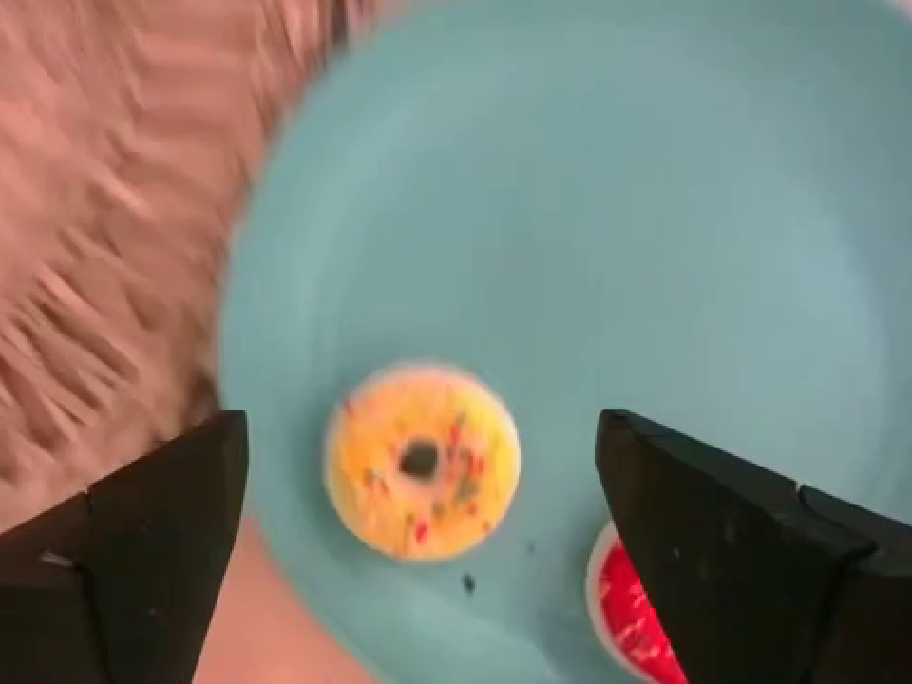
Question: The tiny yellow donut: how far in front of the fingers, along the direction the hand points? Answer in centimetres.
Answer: 3.7 cm.

